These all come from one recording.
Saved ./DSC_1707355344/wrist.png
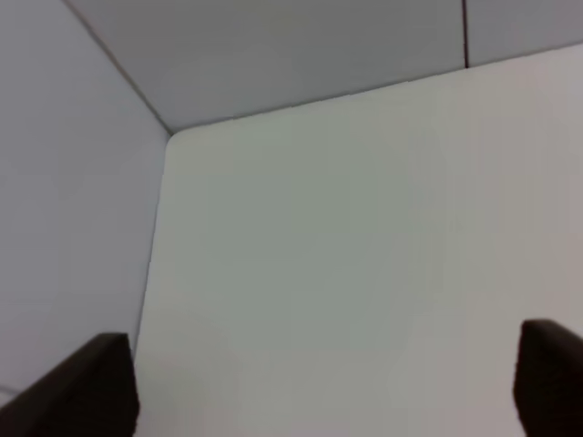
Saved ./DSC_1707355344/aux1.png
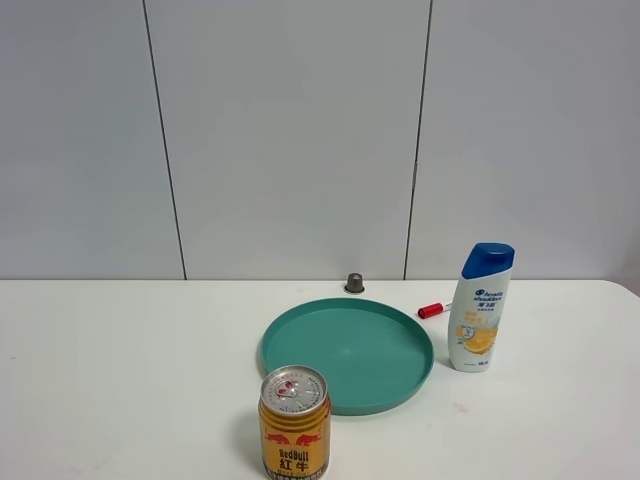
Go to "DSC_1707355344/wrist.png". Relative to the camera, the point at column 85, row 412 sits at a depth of 100 millimetres.
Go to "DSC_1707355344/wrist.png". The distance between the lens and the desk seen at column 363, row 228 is 559 millimetres.
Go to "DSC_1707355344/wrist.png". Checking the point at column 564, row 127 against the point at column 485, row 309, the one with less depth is the point at column 485, row 309.
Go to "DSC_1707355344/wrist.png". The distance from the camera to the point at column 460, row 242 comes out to 527 millimetres.
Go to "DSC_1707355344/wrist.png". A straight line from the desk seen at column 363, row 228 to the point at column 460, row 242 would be 94 millimetres long.
